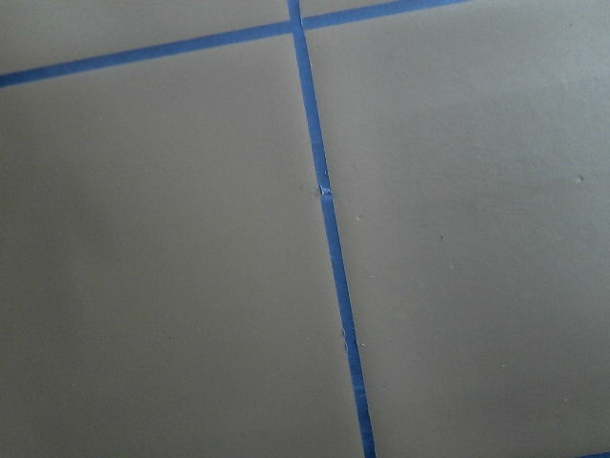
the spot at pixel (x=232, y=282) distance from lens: 369 millimetres.
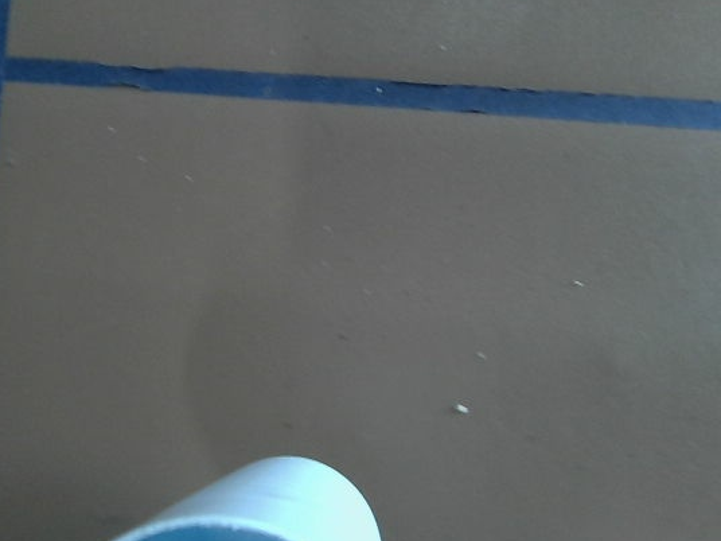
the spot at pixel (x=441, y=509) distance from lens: 223 millimetres.
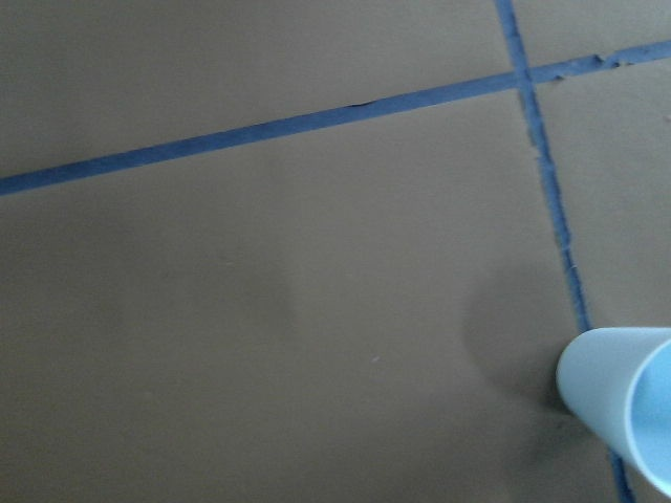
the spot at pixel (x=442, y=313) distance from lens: 286 millimetres.
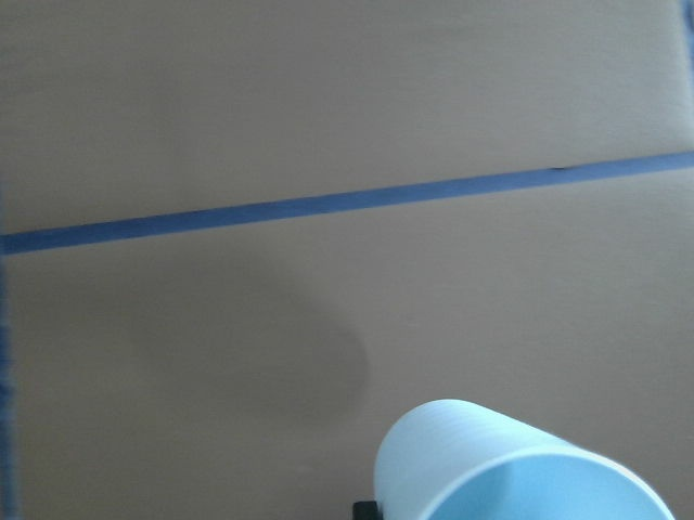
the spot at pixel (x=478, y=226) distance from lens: 279 millimetres.
